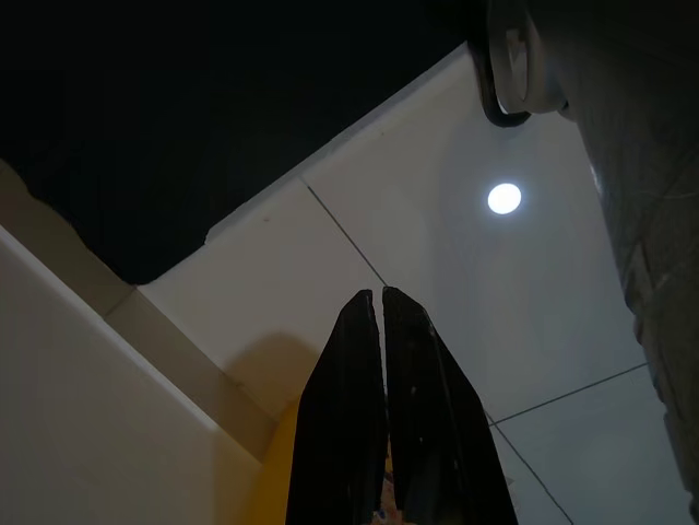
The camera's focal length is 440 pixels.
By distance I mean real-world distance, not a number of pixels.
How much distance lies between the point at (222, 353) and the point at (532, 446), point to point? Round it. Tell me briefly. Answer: roughly 0.65 meters
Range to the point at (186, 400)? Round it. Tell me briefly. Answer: Approximately 0.65 meters.
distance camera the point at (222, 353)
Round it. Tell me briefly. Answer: Around 0.75 meters.
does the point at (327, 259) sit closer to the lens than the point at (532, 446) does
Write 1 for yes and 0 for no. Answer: 1
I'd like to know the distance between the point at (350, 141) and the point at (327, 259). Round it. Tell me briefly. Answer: Around 0.18 meters.
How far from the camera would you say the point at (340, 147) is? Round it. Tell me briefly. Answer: About 0.59 meters.
